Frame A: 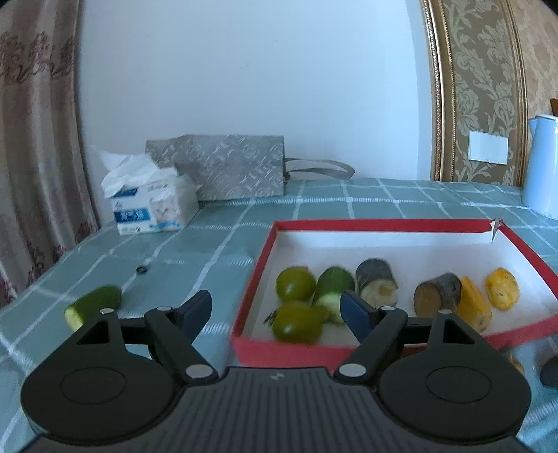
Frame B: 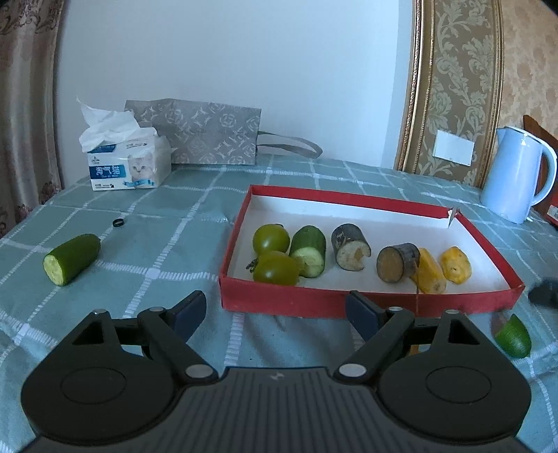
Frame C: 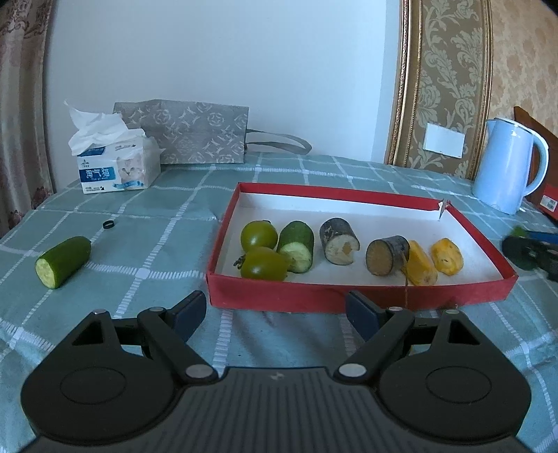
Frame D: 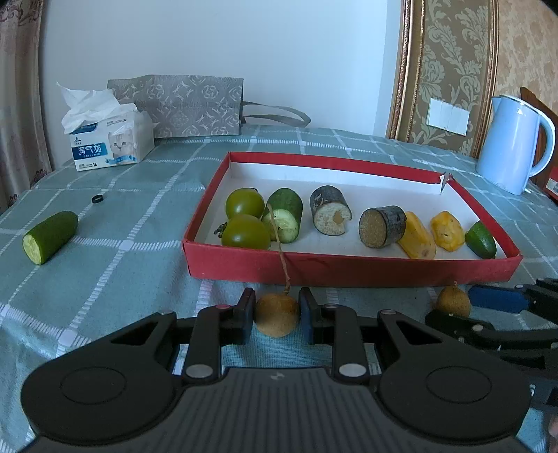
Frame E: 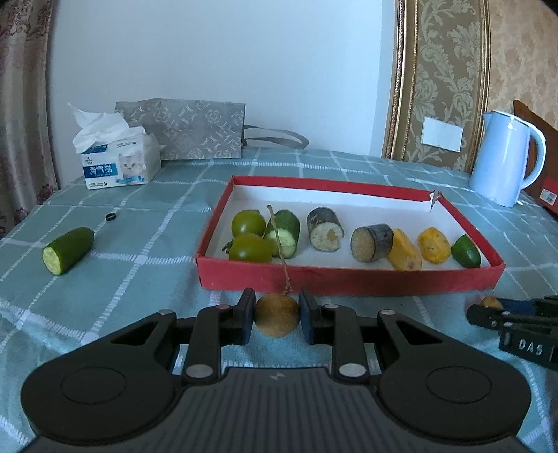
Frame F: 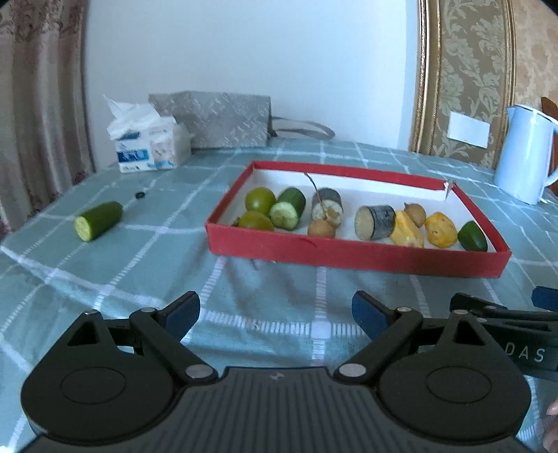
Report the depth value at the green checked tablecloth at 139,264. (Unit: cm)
22.3 cm.

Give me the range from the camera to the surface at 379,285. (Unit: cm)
20.8 cm.

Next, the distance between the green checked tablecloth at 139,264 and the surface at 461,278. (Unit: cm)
31.5 cm.

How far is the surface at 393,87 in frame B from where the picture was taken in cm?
67.2 cm.

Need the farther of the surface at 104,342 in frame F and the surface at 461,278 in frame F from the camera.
The surface at 461,278 in frame F.

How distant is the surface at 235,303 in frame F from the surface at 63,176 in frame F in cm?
100.3 cm.

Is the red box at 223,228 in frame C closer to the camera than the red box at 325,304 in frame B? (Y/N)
N.

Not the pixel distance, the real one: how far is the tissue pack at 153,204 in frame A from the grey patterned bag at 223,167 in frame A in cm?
16.1 cm.

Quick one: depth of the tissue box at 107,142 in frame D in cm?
32.7 cm.

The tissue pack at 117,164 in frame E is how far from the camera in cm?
36.5 cm.

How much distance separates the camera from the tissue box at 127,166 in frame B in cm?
35.4 cm.

